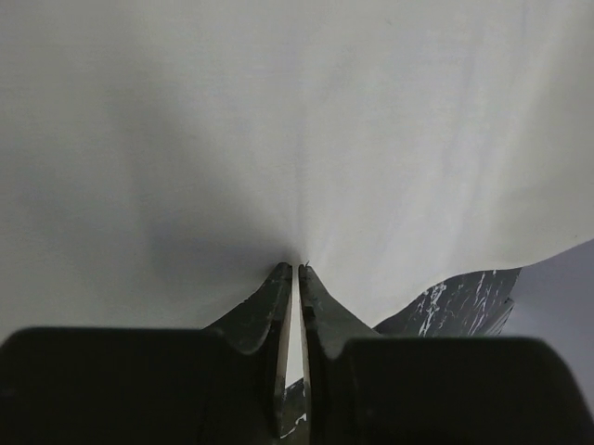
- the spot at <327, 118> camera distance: 12.9 centimeters.
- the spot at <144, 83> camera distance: 8.5 centimeters.
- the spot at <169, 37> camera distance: 8.5 centimeters.
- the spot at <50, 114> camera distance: 7.7 centimeters.
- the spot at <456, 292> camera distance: 34.4 centimeters.
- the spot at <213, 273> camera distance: 12.6 centimeters.
